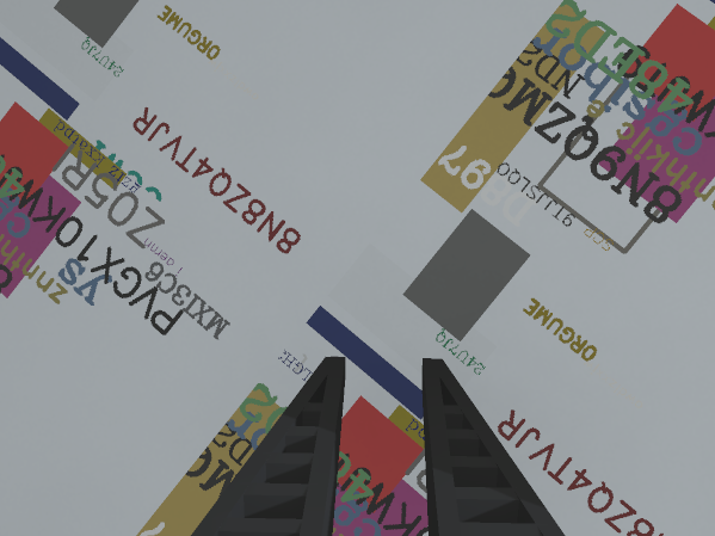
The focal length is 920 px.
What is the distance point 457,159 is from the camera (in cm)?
15.9

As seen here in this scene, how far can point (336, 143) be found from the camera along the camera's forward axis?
16.3 centimetres

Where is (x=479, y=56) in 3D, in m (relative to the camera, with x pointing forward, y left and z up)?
(0.159, -0.021, 0.037)

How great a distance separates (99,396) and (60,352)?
1.1 centimetres

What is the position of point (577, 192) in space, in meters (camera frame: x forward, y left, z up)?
(0.155, -0.037, 0.013)

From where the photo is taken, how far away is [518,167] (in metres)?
0.157

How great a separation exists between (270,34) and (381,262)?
46mm

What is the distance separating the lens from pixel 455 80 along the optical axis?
0.523 feet

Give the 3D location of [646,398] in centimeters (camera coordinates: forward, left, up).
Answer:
(15.1, -4.8, -2.2)

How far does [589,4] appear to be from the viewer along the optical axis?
0.156 m

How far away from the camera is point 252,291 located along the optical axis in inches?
6.48

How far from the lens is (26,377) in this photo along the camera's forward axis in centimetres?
17.2

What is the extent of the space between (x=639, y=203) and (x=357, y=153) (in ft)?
0.161

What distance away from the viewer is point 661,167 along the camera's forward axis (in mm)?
152

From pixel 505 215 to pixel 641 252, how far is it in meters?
0.023

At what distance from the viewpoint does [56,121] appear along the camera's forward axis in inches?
6.82

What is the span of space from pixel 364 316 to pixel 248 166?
34 mm
